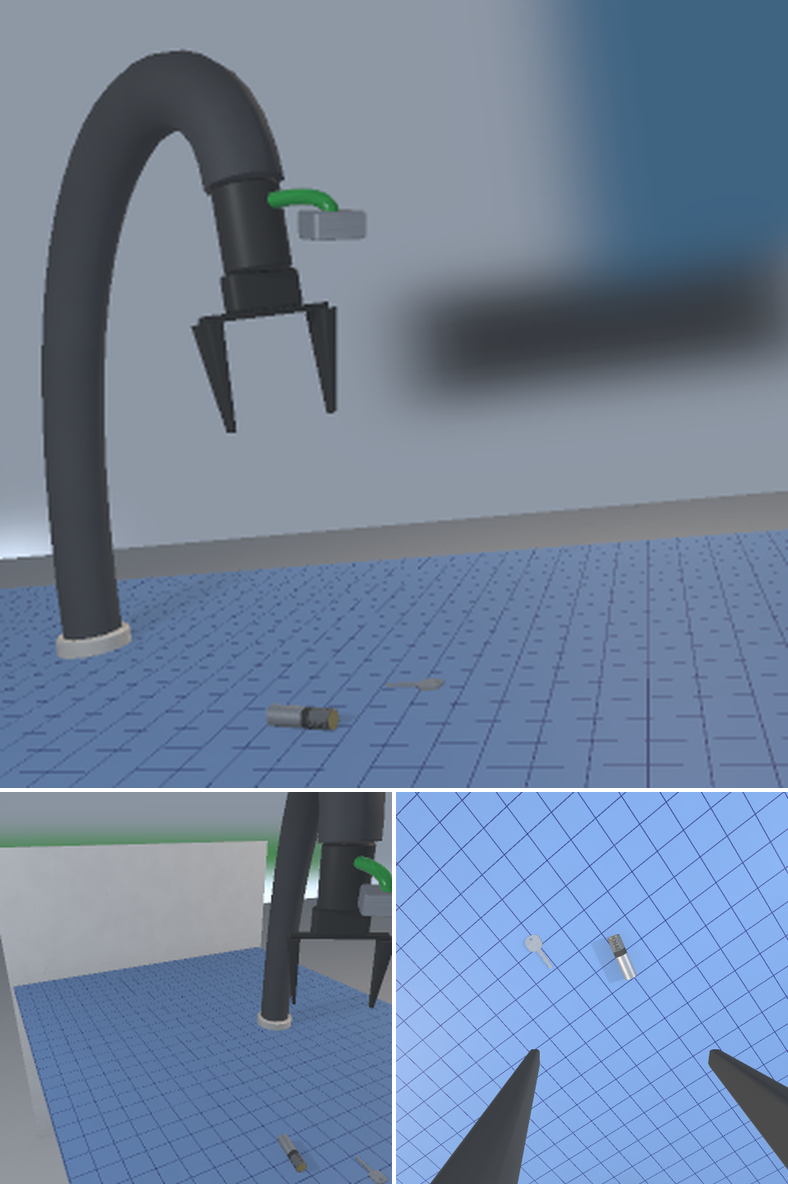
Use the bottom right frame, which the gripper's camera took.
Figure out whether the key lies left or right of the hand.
Left

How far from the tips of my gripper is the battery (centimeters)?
~24.8 centimetres

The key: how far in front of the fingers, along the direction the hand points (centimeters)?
~26.3 centimetres

